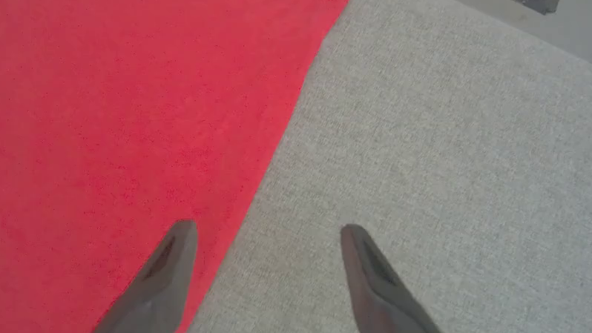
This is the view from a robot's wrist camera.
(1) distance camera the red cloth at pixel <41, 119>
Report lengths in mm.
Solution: I'd say 215 millimetres.
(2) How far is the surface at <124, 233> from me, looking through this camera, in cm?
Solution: 20.3 centimetres.
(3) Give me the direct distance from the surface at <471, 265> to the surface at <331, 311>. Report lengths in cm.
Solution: Around 8.7 centimetres.
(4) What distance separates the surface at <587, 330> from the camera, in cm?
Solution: Its depth is about 22.3 centimetres.
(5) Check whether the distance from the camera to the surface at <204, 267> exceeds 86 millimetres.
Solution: yep
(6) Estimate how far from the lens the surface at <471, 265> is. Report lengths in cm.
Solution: It's about 22.3 centimetres away.
